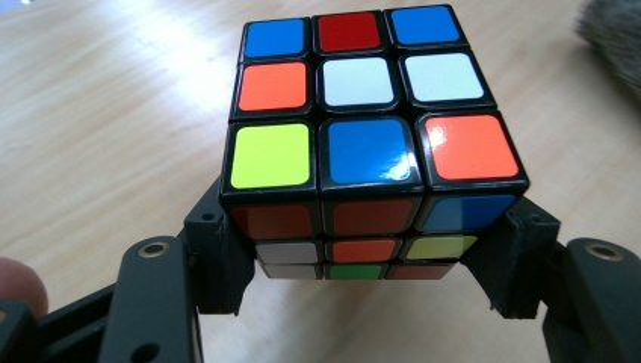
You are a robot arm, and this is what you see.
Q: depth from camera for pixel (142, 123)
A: 19.2 centimeters
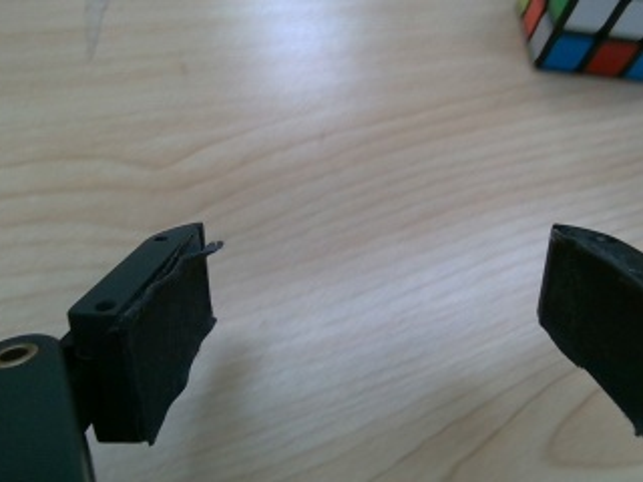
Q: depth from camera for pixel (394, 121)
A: 16.8 centimeters
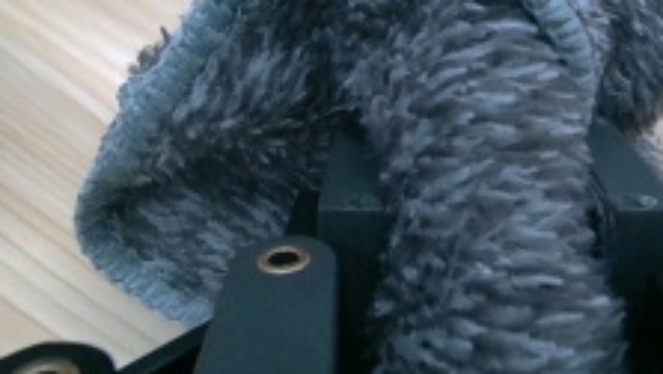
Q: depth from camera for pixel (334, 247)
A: 7.6 centimeters
